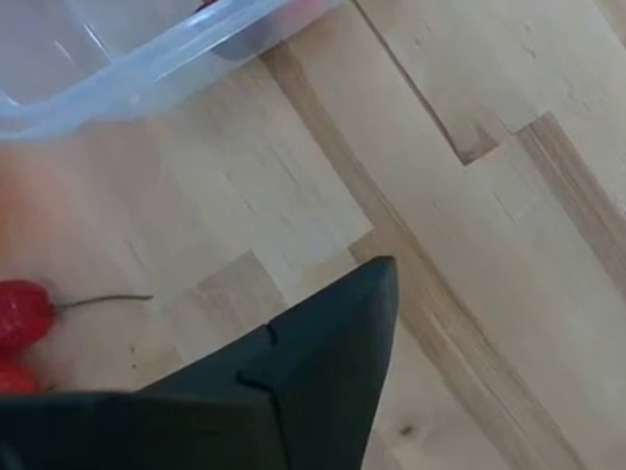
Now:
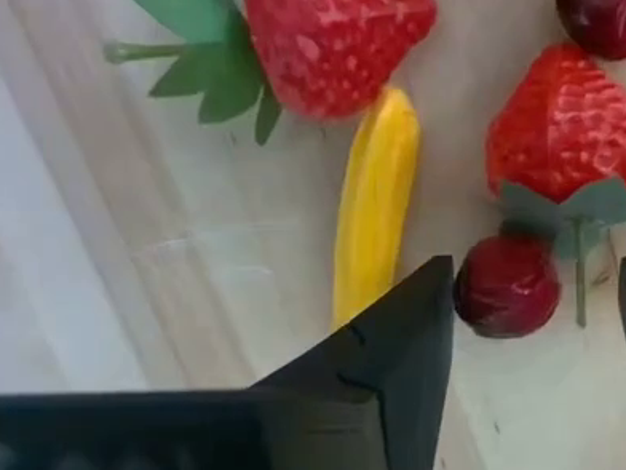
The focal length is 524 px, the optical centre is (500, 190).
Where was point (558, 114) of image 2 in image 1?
out of view
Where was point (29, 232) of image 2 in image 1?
out of view
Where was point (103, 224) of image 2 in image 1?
out of view
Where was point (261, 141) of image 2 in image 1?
out of view
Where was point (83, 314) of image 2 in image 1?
out of view
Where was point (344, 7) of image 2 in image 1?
out of view
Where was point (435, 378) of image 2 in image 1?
on the gripper
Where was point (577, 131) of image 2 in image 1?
out of view
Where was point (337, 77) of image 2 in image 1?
out of view
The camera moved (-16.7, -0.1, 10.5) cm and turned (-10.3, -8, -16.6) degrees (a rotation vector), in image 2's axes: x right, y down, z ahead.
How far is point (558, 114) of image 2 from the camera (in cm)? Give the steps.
Match in image 1: out of view, so can't triangulate
Depth ~ 8.8 cm
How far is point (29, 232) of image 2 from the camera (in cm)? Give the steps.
Match in image 1: out of view, so can't triangulate
Depth ~ 11.8 cm
